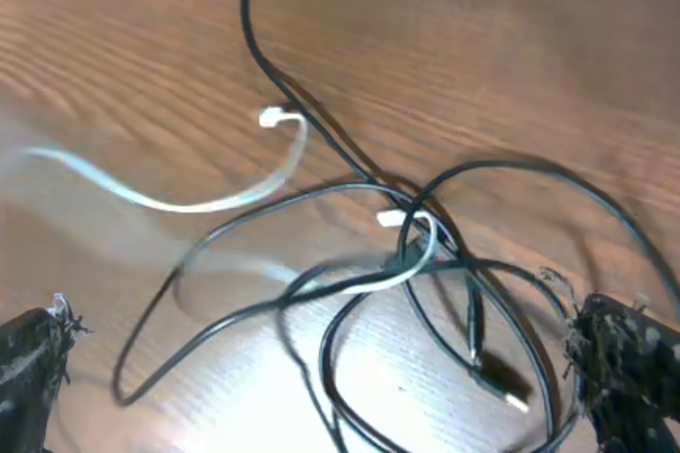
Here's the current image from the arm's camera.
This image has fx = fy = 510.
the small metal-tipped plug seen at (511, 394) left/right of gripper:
right
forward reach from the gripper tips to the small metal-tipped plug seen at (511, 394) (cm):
14.1
